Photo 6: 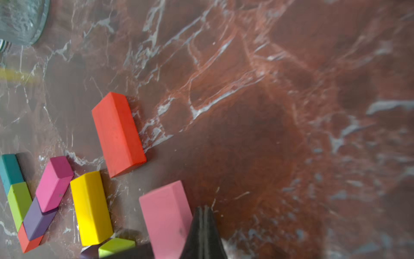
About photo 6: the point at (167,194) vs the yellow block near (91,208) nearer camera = point at (167,194)
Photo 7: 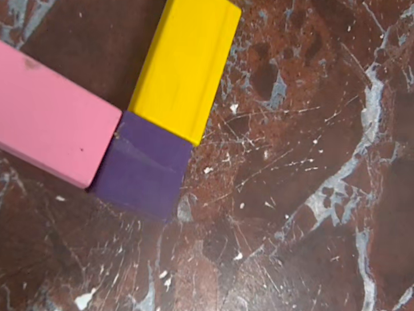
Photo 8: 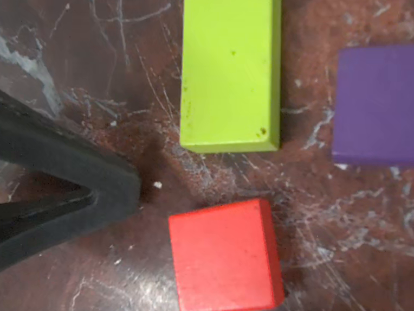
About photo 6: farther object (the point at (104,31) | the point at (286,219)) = point at (104,31)
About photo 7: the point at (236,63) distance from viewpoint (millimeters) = 181
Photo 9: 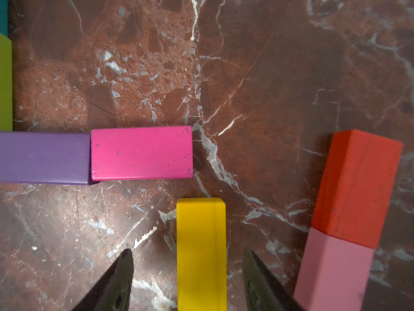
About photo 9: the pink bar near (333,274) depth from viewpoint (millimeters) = 109
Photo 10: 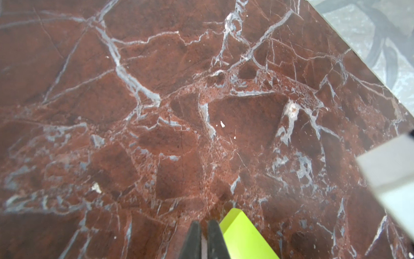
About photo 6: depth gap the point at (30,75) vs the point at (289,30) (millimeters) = 143
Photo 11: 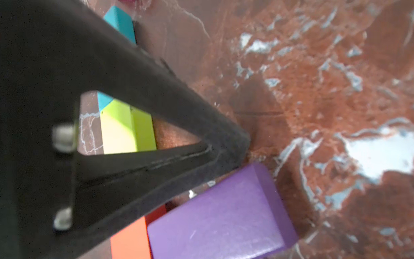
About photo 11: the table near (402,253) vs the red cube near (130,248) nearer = table
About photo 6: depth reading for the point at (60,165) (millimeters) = 166
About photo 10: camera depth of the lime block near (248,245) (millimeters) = 108
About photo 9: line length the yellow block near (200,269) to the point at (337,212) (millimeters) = 85
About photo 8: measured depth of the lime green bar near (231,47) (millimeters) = 115
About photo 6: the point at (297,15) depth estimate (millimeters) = 75
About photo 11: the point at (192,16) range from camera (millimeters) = 133
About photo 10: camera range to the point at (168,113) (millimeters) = 134
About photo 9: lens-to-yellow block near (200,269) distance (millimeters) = 102
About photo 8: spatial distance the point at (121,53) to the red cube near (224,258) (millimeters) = 88
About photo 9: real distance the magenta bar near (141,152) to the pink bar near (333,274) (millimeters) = 128
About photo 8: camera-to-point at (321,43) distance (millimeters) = 120
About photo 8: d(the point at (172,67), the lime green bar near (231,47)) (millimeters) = 32
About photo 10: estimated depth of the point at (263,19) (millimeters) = 209
